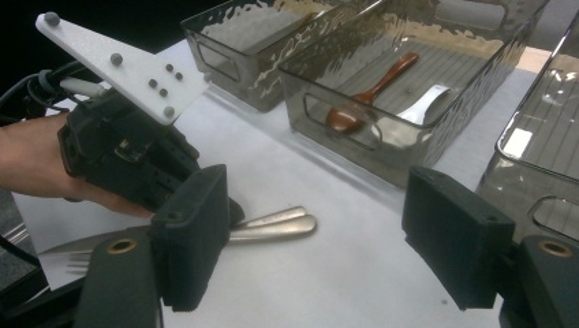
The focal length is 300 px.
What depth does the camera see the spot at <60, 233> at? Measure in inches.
11.1 in.

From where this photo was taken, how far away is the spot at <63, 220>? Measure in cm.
29.1 cm.

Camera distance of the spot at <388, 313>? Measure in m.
0.199 m.

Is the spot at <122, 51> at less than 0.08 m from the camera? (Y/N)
N.

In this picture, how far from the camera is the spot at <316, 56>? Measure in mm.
315 mm.

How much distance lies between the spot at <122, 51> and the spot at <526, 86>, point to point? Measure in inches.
15.6 in.

